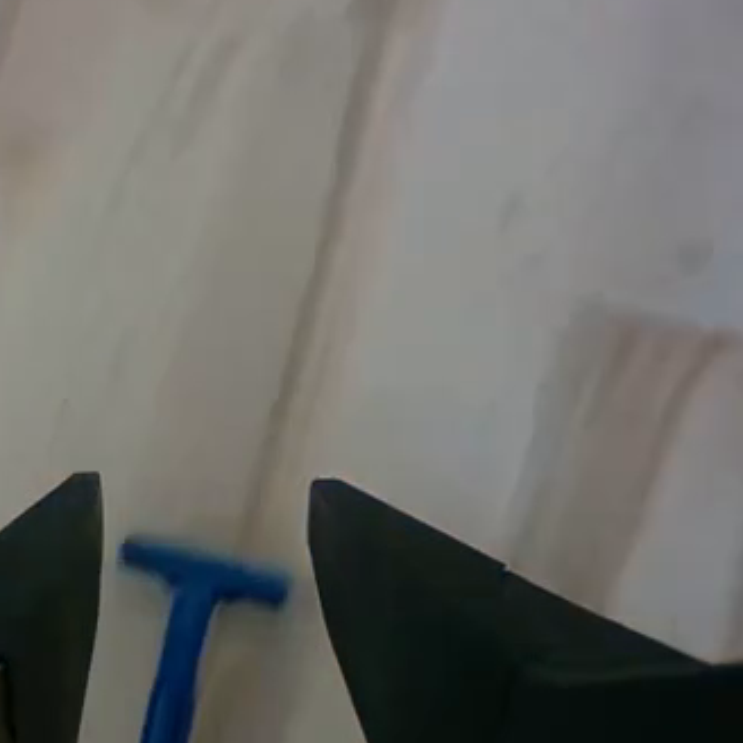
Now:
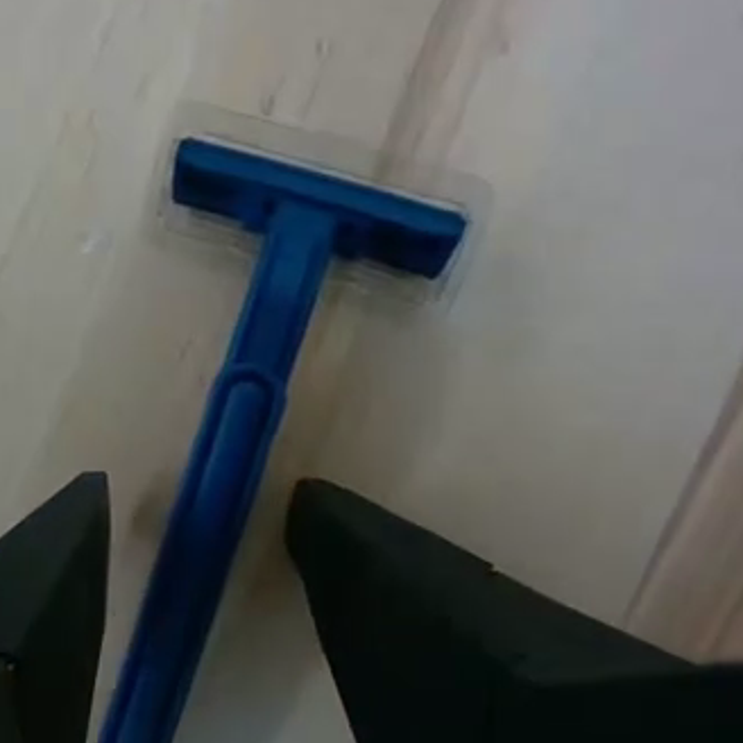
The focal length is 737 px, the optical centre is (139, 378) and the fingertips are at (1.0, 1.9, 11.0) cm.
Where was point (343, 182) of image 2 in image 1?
[217, 557]
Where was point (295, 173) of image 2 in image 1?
[190, 550]
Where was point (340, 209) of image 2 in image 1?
[215, 576]
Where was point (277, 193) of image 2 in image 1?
[180, 566]
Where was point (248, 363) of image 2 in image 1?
[169, 672]
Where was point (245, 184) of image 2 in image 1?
[162, 559]
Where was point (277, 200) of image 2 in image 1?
[180, 572]
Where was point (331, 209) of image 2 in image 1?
[210, 577]
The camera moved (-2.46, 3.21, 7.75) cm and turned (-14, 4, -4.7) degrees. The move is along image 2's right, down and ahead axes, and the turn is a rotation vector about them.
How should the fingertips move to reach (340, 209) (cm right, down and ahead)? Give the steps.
Match in image 1: (215, 576)
Lens distortion: small
Without the rotation = (215, 576) rotated by (14, -4, 4.7) degrees = (153, 394)
Shift in x = 153 - 340 = -187 px
Pixels from centre = 153 - 139 = 14 px
Depth = (focal length * move right - pixels from centre * move ahead) / shift = (737 * (-2.46) - 14 * 7.75) / (-187) = (-1813.02 - 108.5) / (-187) = -1921.52 / (-187) = 10.3 cm
Right of the camera = (x - centre x) * depth / focal length = (340 - 139) * 10.3 / 737 = 2.8 cm
Down from the camera = (y - centre y) * depth / focal length = (209 - 378) * 10.3 / 737 = -2.4 cm
Offset = (right, down, depth) - fingertips = (2.8, -2.4, 10.3) - (1.0, 1.9, 11.0) = (1.8, -4.3, -0.7) cm
Between the fingers? no
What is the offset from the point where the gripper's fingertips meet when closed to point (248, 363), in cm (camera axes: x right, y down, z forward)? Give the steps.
Match in image 1: (169, 672)
Lens distortion: small
Without the rotation = (169, 672) rotated by (14, -4, 4.7) degrees = (101, 478)
Shift in x = 101 - 248 = -147 px
Pixels from centre = 101 - 139 = -38 px
Depth = (focal length * move right - pixels from centre * move ahead) / shift = (737 * (-2.46) - (-38) * 7.75) / (-147) = (-1813.02 - (-294.5)) / (-147) = -1518.52 / (-147) = 10.3 cm
Right of the camera = (x - centre x) * depth / focal length = (248 - 139) * 10.3 / 737 = 1.5 cm
Down from the camera = (y - centre y) * depth / focal length = (363 - 378) * 10.3 / 737 = -0.2 cm
Offset = (right, down, depth) - fingertips = (1.5, -0.2, 10.3) - (1.0, 1.9, 11.0) = (0.5, -2.1, -0.7) cm
Between the fingers? no
